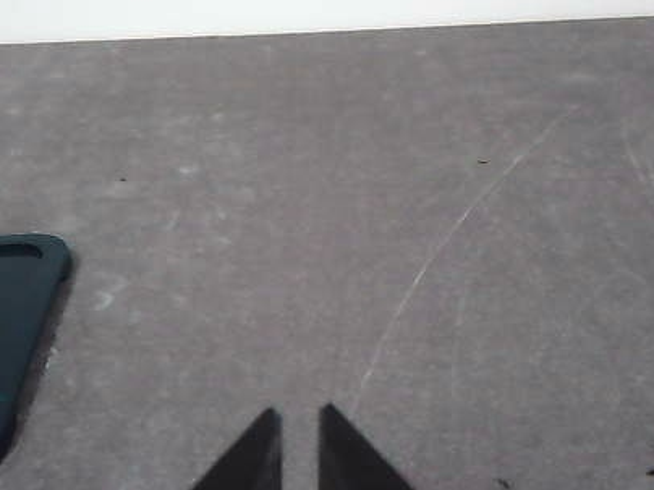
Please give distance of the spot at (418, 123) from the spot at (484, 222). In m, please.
approximately 0.135 m
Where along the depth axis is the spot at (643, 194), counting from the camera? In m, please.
approximately 0.427 m
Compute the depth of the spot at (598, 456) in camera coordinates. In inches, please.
approximately 10.5 in
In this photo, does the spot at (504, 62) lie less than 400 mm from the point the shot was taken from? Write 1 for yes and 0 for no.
0
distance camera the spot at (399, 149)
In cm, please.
approximately 47.9 cm
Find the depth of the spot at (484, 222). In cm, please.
approximately 40.3 cm
